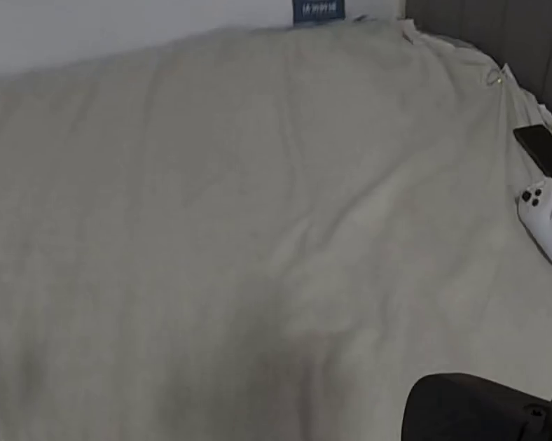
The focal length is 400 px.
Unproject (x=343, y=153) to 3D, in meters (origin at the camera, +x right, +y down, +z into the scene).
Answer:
(0.102, -0.097, 0.587)

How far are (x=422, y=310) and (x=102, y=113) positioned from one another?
66.3 cm

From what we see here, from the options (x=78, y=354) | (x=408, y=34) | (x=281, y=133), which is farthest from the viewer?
(x=408, y=34)

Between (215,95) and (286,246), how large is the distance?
1.369ft

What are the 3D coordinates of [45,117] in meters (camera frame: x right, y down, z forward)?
(-0.476, -0.215, 0.715)

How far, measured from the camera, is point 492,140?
59.7 centimetres

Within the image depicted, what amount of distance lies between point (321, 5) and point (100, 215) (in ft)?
3.385

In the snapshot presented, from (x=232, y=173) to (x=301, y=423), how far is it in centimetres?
35.2

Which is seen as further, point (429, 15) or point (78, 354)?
point (429, 15)

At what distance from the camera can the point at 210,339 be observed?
1.224ft

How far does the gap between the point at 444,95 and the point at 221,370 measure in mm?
629

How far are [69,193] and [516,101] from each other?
2.642 feet

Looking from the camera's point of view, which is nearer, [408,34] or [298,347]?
[298,347]

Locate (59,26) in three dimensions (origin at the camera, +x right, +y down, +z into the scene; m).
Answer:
(-0.648, -0.602, 0.999)

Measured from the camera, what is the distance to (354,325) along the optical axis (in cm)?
38.8

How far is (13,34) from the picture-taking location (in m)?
0.965

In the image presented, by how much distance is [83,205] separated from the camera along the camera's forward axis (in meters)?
0.509

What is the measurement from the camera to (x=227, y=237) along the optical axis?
1.545 feet

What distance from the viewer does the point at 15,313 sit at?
372 mm

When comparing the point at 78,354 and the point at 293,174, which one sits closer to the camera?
the point at 78,354

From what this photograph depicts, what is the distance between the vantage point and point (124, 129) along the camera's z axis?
65.9 centimetres

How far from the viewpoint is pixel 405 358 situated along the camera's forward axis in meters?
0.361

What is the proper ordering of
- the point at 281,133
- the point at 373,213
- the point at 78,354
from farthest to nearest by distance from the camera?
the point at 281,133
the point at 373,213
the point at 78,354
